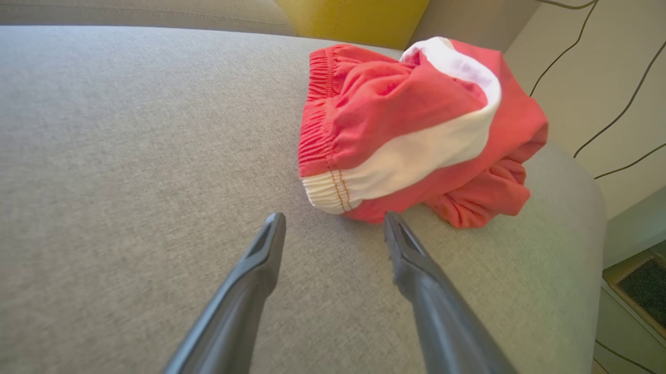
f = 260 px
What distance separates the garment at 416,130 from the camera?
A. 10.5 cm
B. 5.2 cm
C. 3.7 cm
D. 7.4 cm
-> A
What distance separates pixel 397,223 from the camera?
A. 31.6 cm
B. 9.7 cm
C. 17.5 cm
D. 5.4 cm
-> B
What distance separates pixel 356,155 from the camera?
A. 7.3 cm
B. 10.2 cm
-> B
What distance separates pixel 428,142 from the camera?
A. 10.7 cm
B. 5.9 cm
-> A
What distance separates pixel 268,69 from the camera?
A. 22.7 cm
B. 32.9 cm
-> A
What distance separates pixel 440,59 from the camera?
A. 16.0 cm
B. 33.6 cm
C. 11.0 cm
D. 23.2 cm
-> A
